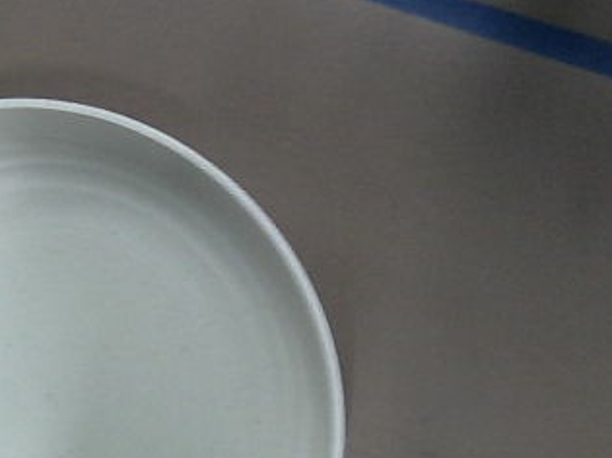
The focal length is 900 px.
Estimate depth: pixel (543, 30). (in millimeters) Tell me briefly.
Answer:
Roughly 290 millimeters from the viewpoint.
How far apart are pixel (434, 33) and pixel (20, 323) in real space, point to point in millimeters? Tell me briefly.
Answer:
Just about 168 millimeters.
Compute the depth of pixel (74, 105) in camera coordinates. (in millimeters) Tell me briefly.
Answer:
Somewhere near 283 millimeters.
In this picture, how far from the camera is pixel (428, 406) in millimeters? Tell me briefly.
Answer:
It's 299 millimeters away.
If you measured straight from pixel (74, 105) to pixel (220, 117) with a ruler, what would you get in millimeters? Tell me briefly.
Answer:
Somewhere around 48 millimeters.
